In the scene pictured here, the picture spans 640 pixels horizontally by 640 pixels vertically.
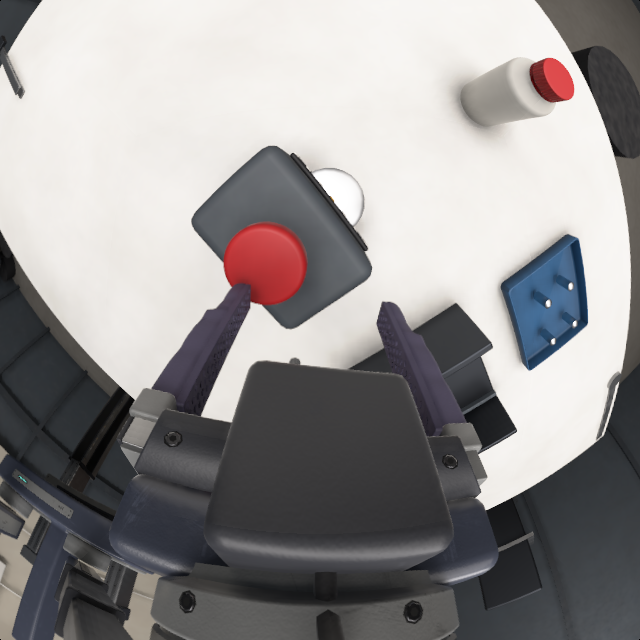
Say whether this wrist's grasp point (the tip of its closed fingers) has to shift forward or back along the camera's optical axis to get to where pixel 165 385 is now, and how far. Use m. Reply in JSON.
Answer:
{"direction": "back", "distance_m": 0.090}

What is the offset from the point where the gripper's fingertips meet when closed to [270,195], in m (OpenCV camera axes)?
(-0.034, -0.084, 0.019)

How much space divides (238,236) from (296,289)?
0.047 m

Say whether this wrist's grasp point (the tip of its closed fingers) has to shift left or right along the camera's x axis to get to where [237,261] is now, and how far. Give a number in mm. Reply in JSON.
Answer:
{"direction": "left", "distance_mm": 46}

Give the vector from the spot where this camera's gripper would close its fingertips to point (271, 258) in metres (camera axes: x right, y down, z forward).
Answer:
(-0.025, -0.026, -0.014)

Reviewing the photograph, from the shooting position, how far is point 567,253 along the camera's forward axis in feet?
1.027

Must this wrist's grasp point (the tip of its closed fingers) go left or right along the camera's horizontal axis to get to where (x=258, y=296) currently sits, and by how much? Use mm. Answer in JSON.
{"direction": "left", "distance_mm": 35}

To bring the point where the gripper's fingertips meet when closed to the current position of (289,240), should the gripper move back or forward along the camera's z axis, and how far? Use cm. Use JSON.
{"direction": "back", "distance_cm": 1.9}

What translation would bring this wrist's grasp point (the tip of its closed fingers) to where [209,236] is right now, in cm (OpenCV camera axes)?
(-8.7, -5.8, 3.4)

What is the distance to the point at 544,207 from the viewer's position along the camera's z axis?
0.940ft

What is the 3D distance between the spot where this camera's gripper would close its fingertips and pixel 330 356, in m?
0.257

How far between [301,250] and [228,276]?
4.8cm

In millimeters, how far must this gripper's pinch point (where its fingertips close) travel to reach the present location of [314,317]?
216

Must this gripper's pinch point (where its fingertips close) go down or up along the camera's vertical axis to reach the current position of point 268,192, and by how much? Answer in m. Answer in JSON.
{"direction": "up", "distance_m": 0.086}

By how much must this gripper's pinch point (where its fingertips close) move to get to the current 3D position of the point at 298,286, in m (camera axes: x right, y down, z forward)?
(-0.010, -0.010, -0.005)

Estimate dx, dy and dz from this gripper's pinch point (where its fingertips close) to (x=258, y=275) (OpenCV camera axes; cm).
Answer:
(-3.4, -1.7, -0.9)

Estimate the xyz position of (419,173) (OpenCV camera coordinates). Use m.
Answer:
(0.122, -0.179, 0.285)

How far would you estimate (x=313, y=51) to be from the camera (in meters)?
0.212

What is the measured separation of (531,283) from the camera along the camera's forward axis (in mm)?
343

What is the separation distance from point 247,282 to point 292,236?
0.039 metres
